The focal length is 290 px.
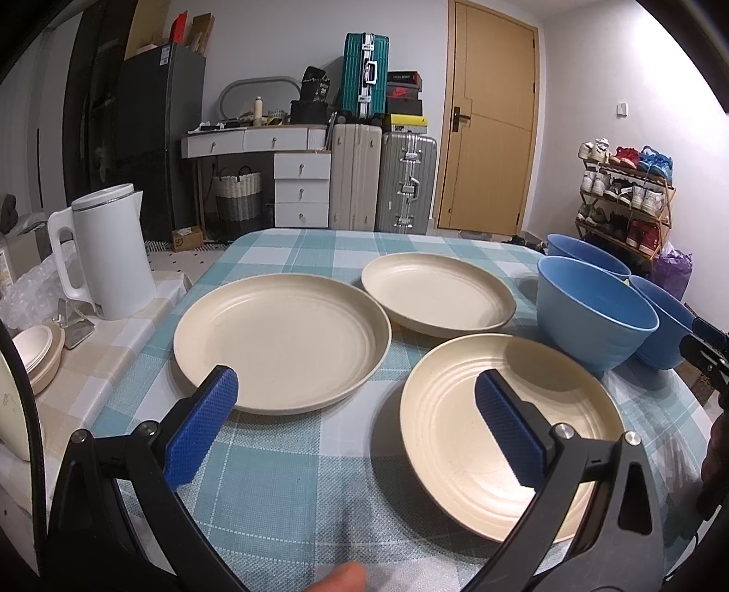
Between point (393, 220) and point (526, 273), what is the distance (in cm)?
163.0

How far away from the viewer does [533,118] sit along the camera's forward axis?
7.608 feet

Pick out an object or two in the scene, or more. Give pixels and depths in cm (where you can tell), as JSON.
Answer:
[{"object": "checked tablecloth", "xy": [288, 482], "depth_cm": 16.5}, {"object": "white kettle", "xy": [107, 251]}]

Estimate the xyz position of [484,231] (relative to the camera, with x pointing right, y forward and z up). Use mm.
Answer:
(1343, 2917, 707)

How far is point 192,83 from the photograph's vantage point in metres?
1.528

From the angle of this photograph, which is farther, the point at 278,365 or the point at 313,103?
the point at 313,103

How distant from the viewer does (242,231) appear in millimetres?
2038

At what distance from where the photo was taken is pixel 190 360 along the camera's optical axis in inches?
8.99

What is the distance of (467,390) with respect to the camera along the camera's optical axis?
245 millimetres

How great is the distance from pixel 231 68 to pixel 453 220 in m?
2.681

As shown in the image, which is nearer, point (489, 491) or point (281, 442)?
point (489, 491)

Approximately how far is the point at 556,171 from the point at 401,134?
1857mm

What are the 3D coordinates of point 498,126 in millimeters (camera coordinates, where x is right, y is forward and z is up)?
(1432, 2358, 1769)

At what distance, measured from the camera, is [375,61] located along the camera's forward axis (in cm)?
158.9

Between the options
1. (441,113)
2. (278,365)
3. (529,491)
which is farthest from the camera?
(441,113)

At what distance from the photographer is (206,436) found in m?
0.078

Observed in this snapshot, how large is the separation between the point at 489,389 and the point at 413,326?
0.218 meters

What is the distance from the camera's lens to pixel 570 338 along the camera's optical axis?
250 millimetres
